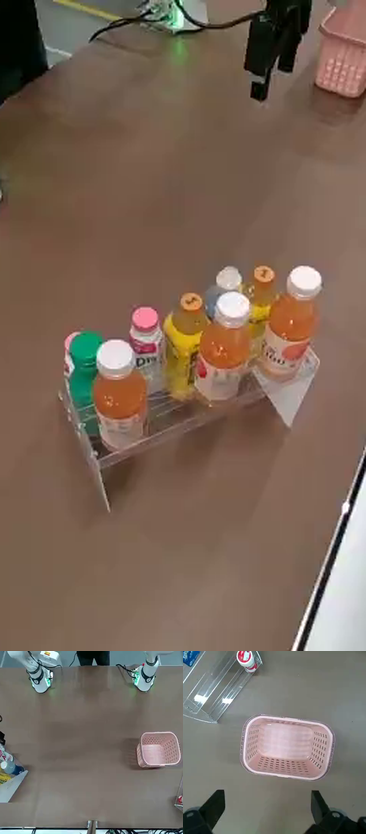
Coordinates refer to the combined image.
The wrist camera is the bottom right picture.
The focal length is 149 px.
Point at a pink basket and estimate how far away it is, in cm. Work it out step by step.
Location: (285, 719)
Edges: (240, 741), (332, 753)
Span in the image = √((332 - 240)² + (753 - 741)²) = 93 px
Actual span ≈ 30.1 cm
Depth = focal length · actual span / span in the image = 149 · 30.1 / 93 = 48.2 cm
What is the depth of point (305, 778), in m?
0.499
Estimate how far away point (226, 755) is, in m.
0.667
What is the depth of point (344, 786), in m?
0.684
